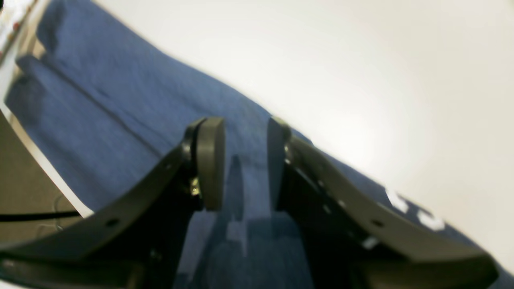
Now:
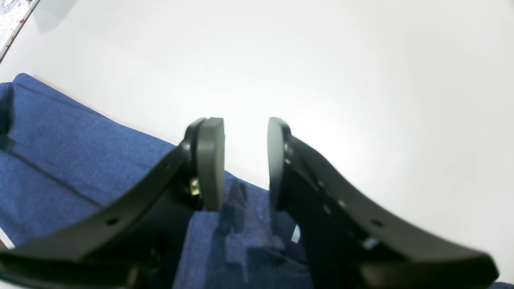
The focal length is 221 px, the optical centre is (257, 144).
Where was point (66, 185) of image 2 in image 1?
[117, 118]
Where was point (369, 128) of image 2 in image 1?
[488, 111]
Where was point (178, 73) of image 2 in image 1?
[250, 12]
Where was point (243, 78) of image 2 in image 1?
[329, 26]
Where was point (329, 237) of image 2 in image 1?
on the gripper
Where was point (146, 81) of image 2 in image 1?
[212, 17]
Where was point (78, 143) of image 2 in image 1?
[133, 76]
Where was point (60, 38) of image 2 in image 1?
out of view
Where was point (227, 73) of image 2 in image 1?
[310, 18]
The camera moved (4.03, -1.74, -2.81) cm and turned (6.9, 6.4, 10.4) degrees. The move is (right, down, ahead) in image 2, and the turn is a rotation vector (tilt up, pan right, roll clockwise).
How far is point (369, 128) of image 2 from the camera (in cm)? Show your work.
Same point in image 1: (488, 111)
Lens distortion: small
With the camera's turn undone = (488, 111) rotated by (-6.9, -6.4, -10.4) degrees = (432, 105)
Shift in x = 432 − 369 = 63 px
Pixels from centre = 432 − 257 = 175 px
Depth = (focal length × move right − pixels from centre × move ahead) / shift = (221 × 4.03 − 175 × (-2.81)) / 63 = (890.63 − (-491.75)) / 63 = 1382.38 / 63 = 21.9 cm
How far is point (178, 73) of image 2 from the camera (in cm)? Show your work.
Same point in image 1: (250, 12)
Lens distortion: small
With the camera's turn undone = (250, 12) rotated by (-6.9, -6.4, -10.4) degrees = (206, 49)
Shift in x = 206 − 178 = 28 px
Pixels from centre = 206 − 257 = -51 px
Depth = (focal length × move right − pixels from centre × move ahead) / shift = (221 × 4.03 − (-51) × (-2.81)) / 28 = (890.63 − 143.31) / 28 = 747.32 / 28 = 26.7 cm
